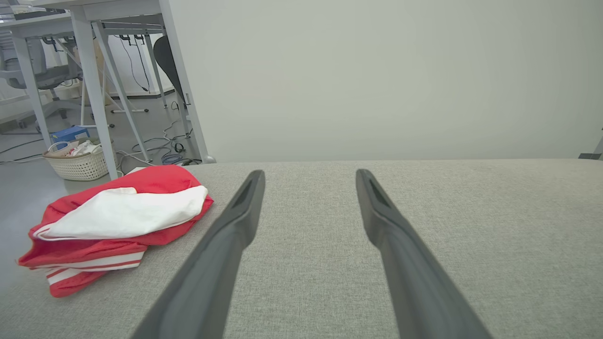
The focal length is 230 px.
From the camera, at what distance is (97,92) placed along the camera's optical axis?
0.884m

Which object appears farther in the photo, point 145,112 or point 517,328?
point 145,112

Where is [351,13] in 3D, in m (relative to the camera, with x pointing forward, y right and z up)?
(0.527, 0.119, 0.350)

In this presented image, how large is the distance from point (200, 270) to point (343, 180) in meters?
0.355

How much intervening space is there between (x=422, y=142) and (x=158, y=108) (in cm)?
255.3

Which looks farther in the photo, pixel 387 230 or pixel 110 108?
pixel 110 108

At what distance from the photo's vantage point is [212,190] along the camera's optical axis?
393 mm

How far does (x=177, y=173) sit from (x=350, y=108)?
47.0 cm

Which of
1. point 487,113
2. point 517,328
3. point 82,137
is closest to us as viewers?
point 517,328

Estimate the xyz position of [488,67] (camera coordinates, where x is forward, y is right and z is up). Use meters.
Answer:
(0.540, 0.460, 0.235)

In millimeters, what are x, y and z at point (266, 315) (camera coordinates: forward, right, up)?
(213, -32, -144)

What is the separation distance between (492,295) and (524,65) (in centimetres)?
59.7

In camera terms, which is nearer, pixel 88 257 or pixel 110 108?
pixel 88 257

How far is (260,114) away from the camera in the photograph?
68.9cm

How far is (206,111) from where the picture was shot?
0.708 metres

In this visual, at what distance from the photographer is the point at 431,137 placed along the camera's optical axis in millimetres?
651

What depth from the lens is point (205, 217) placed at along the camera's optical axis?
1.083ft

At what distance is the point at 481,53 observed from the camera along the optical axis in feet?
1.734

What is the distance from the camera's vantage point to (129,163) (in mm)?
1341

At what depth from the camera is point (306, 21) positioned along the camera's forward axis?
54.8 centimetres

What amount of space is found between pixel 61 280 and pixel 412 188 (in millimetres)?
460

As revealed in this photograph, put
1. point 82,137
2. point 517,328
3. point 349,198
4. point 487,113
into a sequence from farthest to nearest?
1. point 82,137
2. point 487,113
3. point 349,198
4. point 517,328

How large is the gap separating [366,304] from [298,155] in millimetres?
550
